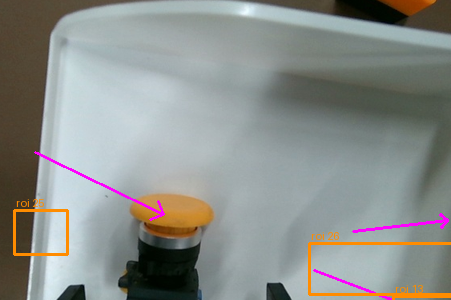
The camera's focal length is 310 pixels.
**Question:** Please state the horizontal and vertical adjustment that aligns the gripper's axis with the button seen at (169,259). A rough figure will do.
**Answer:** 0 cm left, 2 cm up.

